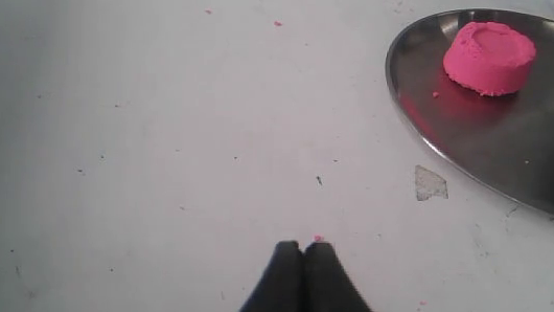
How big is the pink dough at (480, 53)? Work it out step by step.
Physical size ≈ 6.2 cm
Opposite edges: (455, 41), (527, 77)
Size in the image = sqrt((527 - 455)^2 + (77 - 41)^2) = 80 px
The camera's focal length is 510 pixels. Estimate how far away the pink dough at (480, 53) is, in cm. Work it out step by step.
Depth = focal length * physical size / size in the image = 510 * 6.2 / 80 = 39.5 cm
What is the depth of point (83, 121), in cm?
33.4
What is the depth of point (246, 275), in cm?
26.6
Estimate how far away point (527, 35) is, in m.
0.488
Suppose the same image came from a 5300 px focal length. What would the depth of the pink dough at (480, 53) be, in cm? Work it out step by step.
Depth = focal length * physical size / size in the image = 5300 * 6.2 / 80 = 410.8 cm
